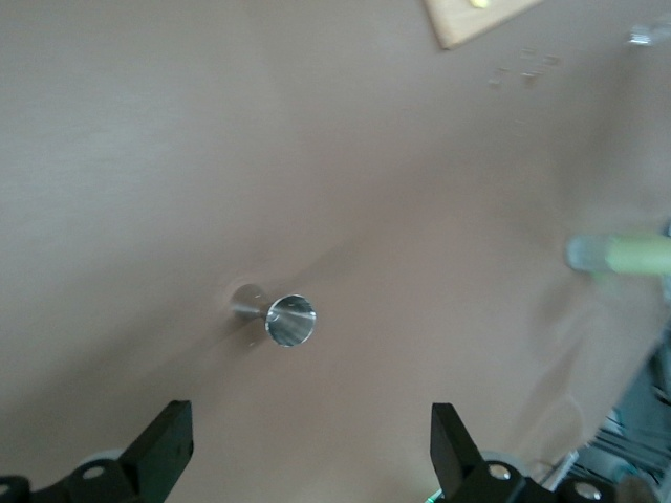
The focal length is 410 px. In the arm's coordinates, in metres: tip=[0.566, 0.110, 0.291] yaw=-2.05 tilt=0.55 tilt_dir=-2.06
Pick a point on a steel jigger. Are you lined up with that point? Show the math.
Steel jigger: at (285, 318)
Where the gripper would land: (178, 295)
Gap right in the image ≈ 0.074 m
Gap up in the image ≈ -0.013 m
Image right, in the arm's axes = (cos(yaw), sin(yaw)) = (cos(-2.05), sin(-2.05)) = (-0.461, -0.887)
Image up, in the arm's axes = (-sin(yaw), cos(yaw)) = (0.887, -0.461)
Move = gap right × image right + gap up × image up = 0.074 × (-0.461, -0.887) + (-0.013) × (0.887, -0.461) = (-0.046, -0.060) m
Goal = tip + move = (0.566, 0.110) + (-0.046, -0.060) = (0.520, 0.050) m
Length of the move = √((-0.046)² + (-0.060)²) = 0.076 m
Lined up (within 0.02 m)? 0.076 ≥ 0.02, so no
